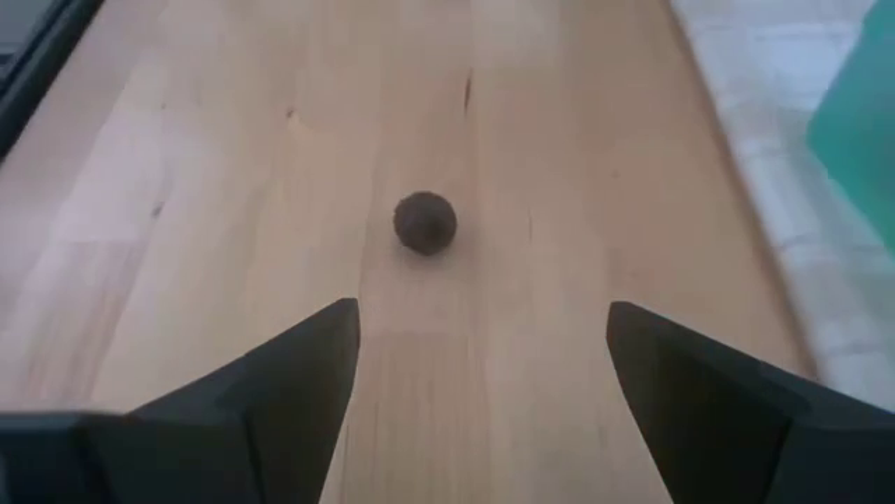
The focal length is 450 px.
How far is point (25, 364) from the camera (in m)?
0.168
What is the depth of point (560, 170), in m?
0.195
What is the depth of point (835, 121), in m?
0.171
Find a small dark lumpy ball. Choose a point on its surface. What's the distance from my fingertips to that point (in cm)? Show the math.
Where the fingertips would meet: at (490, 324), depth ≈ 10.9 cm
Small dark lumpy ball: at (424, 212), depth ≈ 16.8 cm
Ahead = object depth - fingertip depth = 16.8 - 10.9 = 5.9 cm
Right of the fingertips ≈ -1.9 cm
Down from the fingertips ≈ -3.2 cm
Distance = √(ahead² + right² + down²) = √(5.9² + (-1.9)² + (-3.2)²) = 7.0 cm
